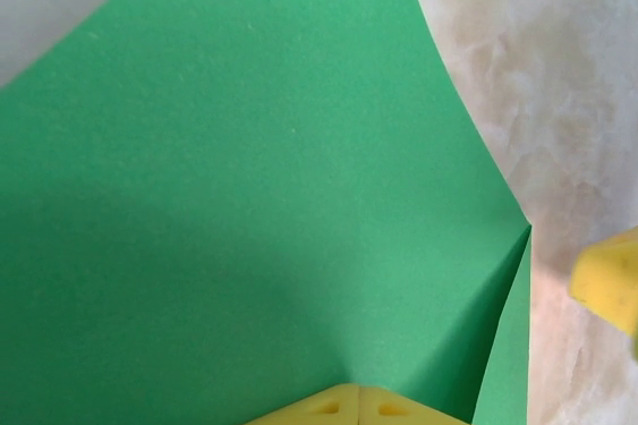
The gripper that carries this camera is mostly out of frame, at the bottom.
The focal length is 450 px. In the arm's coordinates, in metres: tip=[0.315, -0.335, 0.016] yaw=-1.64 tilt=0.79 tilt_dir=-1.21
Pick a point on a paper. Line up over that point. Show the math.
Paper: at (249, 219)
Where the gripper would land: (350, 404)
Offset right in the image ≈ -0.022 m
Offset up in the image ≈ 0.041 m
Image right, in the arm's axes = (cos(yaw), sin(yaw)) = (cos(-1.64), sin(-1.64)) = (-0.069, -0.998)
Image up, in the arm's axes = (-sin(yaw), cos(yaw)) = (0.998, -0.069)
Move = offset right * image right + offset up * image up = -0.022 * (-0.069, -0.998) + 0.041 * (0.998, -0.069) = (0.042, 0.019) m
Target = tip + move = (0.315, -0.335) + (0.042, 0.019) = (0.357, -0.316) m
Length of the move = sqrt(0.042^2 + 0.019^2) = 0.046 m
Lined up before moving (within 0.02 m)? 0.046 >= 0.02, so no
